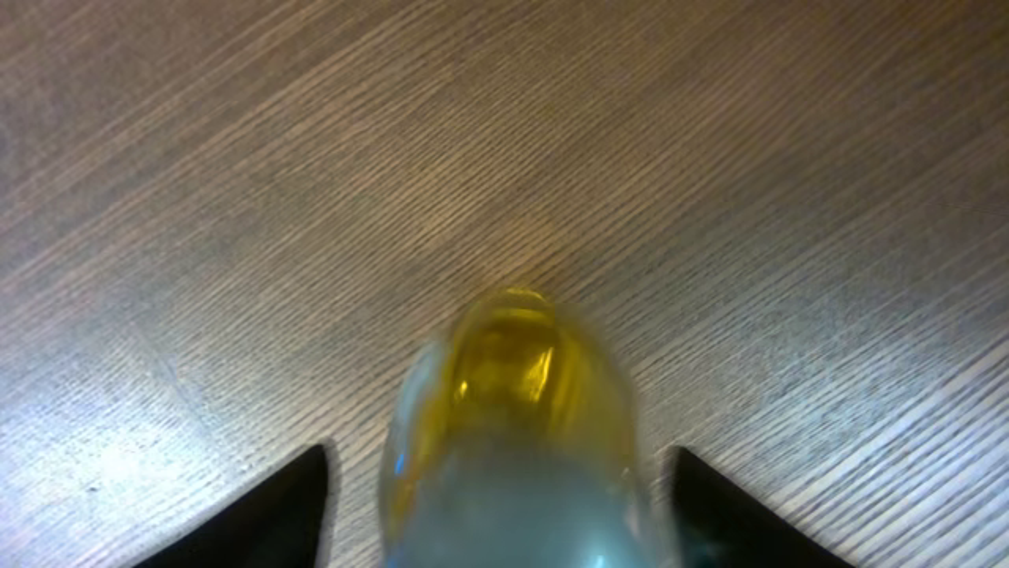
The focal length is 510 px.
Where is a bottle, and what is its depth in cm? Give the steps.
Location: (510, 483)
Opposite edges: (391, 428), (634, 428)
Size in pixels = 634 − 391 = 243 px
Real size ≈ 9.9 cm
Distance from the camera = focal length × real size / size in pixels = 510 × 9.9 / 243 = 20.8 cm
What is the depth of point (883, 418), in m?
0.212
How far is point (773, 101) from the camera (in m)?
0.210
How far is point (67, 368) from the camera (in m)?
0.206
